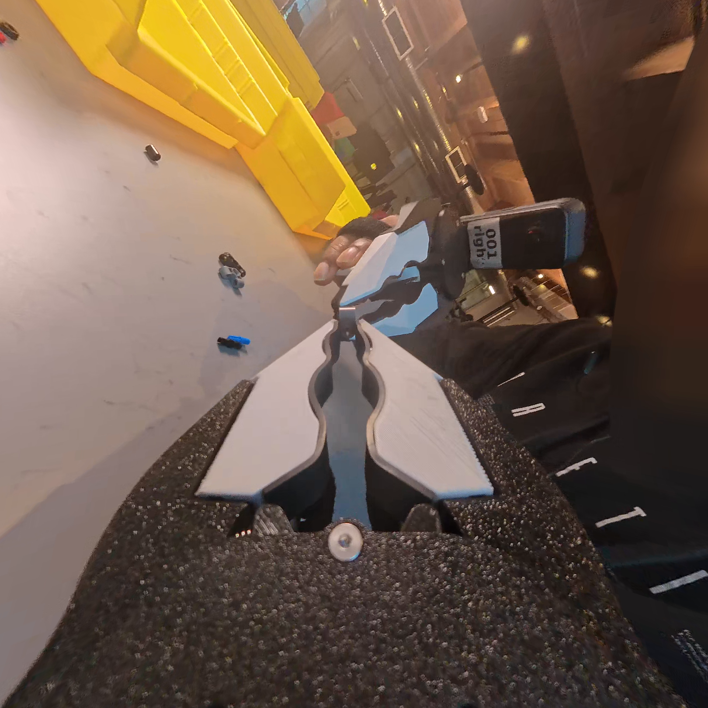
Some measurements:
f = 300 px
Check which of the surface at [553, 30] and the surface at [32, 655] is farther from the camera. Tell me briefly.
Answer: The surface at [553, 30] sits farther back.
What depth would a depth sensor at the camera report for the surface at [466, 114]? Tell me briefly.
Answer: Its depth is about 4892 mm.
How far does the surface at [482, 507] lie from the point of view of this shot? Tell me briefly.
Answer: Depth: 62 mm.
